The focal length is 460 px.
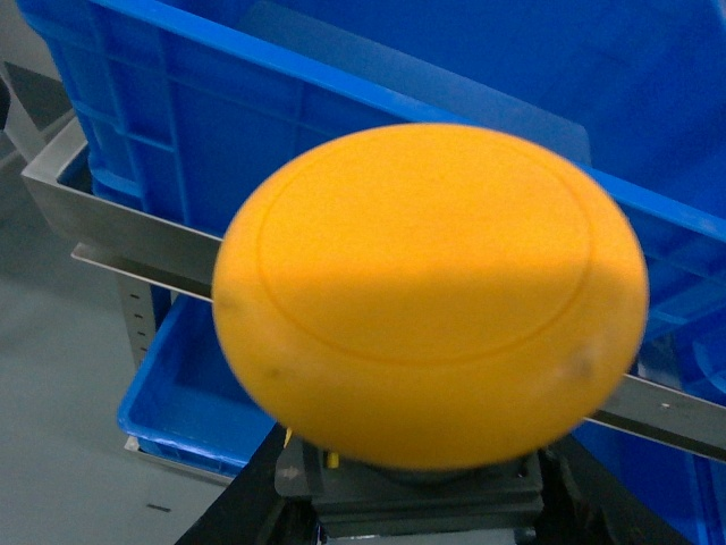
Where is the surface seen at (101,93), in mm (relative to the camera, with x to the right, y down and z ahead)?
(-139, -98, 234)

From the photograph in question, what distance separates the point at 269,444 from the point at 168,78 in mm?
201

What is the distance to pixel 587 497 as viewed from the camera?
0.07 m

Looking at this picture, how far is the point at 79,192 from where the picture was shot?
0.959 ft

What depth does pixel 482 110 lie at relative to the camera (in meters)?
0.47

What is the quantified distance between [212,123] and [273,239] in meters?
0.19

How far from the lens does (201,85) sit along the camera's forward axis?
0.21 meters

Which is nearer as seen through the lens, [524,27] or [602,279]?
[602,279]

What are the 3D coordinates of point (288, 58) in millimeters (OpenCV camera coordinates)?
(-34, -96, 192)

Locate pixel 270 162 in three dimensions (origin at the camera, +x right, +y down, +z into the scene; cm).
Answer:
(-5.3, -6.4, 24.0)

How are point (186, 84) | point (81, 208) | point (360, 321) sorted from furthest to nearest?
point (81, 208)
point (186, 84)
point (360, 321)

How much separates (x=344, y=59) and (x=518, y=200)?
1.468ft

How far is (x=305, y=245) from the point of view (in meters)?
0.07

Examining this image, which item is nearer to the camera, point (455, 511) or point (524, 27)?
point (455, 511)

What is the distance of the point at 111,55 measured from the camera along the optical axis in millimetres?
208

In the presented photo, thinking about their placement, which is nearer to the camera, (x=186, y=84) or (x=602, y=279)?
(x=602, y=279)

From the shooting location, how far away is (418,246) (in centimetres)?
6.5

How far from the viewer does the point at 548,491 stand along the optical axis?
0.226ft

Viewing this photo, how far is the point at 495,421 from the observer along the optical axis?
2.18 inches

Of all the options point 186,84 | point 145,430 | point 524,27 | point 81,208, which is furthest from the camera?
point 145,430

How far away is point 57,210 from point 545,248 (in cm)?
35.0
